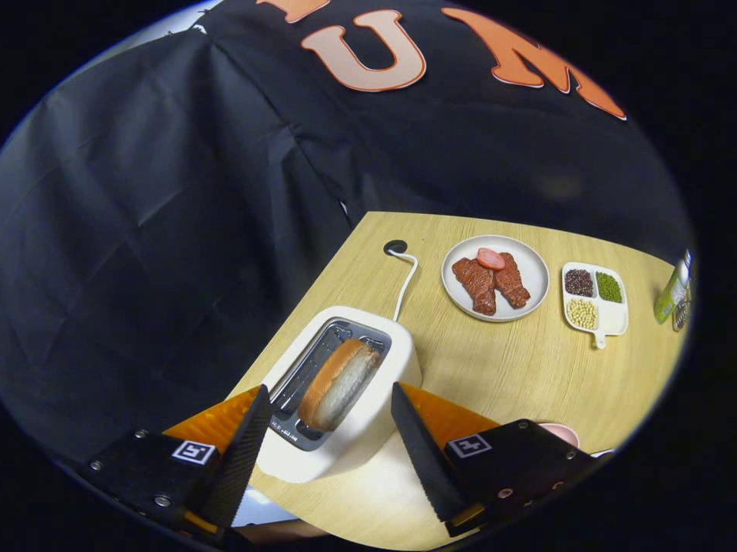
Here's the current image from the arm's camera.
Prompt: Tell me the distance from the viewpoint to the spot at pixel x=252, y=110. Use cm.
Response: 60.1 cm

Prompt: How far off is the spot at pixel x=486, y=149 from whoever took this picture? Use cm.
Response: 49.4 cm

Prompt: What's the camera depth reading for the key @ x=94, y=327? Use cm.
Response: key not visible

Prompt: How far away from the viewer does the round white plate sit? Use cm.
Response: 40.5 cm

Prompt: Point to a wooden table.
Response: x=506, y=360

Prompt: How much distance lies between the spot at pixel x=492, y=318 and the black grommet @ x=394, y=247, point to point? Use cm.
Response: 29.7 cm

